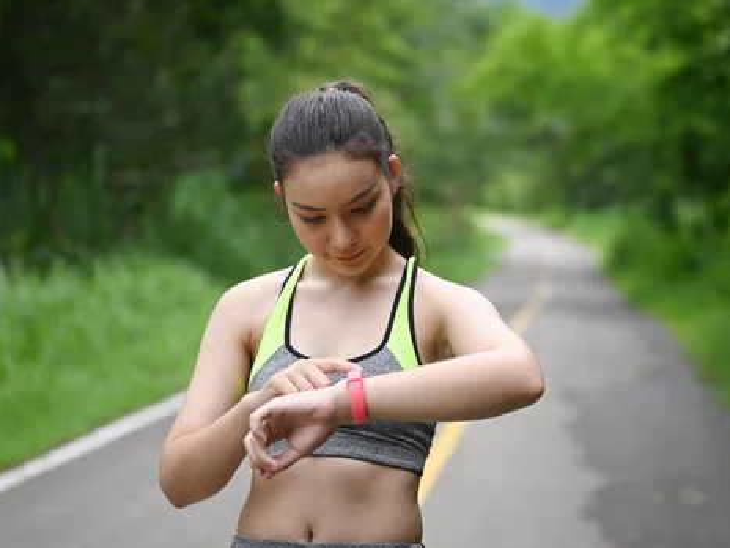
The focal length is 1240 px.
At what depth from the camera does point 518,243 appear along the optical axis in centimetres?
6051

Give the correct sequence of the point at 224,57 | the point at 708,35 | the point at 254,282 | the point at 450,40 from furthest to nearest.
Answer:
the point at 450,40 → the point at 224,57 → the point at 708,35 → the point at 254,282

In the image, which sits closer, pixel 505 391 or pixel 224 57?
pixel 505 391

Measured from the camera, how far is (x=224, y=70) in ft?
75.0

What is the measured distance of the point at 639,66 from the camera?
27014mm

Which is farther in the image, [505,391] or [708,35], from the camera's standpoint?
[708,35]

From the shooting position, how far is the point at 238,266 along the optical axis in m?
20.6

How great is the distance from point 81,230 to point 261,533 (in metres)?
18.6

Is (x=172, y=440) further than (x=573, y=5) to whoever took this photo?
No

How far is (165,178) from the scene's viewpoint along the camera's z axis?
2247 cm

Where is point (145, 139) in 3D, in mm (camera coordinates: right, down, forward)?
(-3831, -2349, 21767)

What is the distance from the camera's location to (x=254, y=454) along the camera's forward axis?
1.84m

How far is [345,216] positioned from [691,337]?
15.8m

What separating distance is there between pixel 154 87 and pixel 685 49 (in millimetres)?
10872

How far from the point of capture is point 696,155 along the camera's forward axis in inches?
902

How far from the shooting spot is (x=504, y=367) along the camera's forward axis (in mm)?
1899

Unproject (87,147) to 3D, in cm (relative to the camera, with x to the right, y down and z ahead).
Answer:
(-468, -213, 2102)

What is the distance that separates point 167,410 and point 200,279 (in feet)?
23.8

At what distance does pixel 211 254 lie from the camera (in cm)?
2077

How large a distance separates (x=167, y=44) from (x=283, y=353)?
19.8m

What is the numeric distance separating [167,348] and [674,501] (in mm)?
6587

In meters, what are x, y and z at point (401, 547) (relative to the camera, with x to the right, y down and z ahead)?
(0.06, 0.46, 2.08)

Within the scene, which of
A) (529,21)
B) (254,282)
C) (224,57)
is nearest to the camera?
(254,282)
